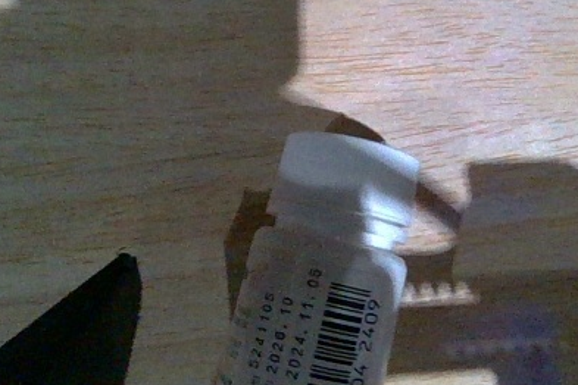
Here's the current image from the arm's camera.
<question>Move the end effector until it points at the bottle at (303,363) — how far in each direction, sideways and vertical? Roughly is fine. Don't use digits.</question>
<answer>left by eleven millimetres / down by seven millimetres</answer>
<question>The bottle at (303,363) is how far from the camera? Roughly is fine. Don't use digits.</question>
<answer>ninety-three millimetres</answer>
